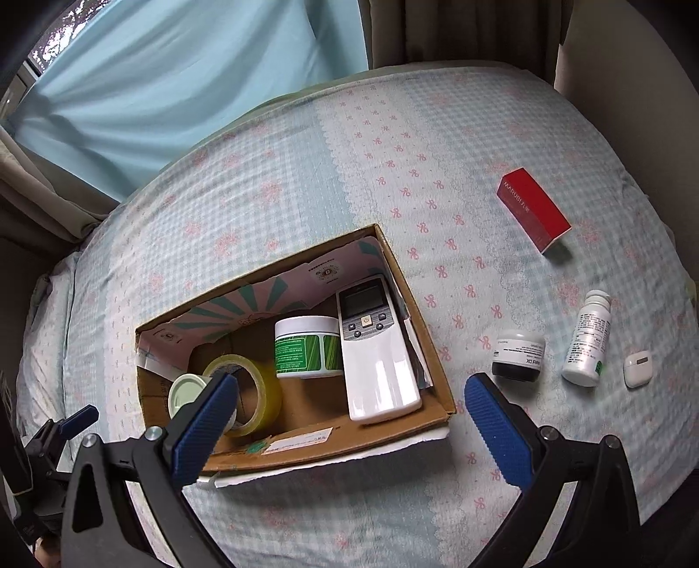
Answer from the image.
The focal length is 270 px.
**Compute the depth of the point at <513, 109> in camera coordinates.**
Around 34.0 centimetres.

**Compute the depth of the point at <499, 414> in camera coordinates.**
Around 8.1 centimetres.

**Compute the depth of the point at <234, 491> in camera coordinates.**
Around 25.9 centimetres.

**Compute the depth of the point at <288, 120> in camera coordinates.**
Around 44.7 centimetres.

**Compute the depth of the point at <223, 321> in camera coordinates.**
Around 29.3 centimetres.

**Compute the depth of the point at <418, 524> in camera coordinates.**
Around 20.5 centimetres.

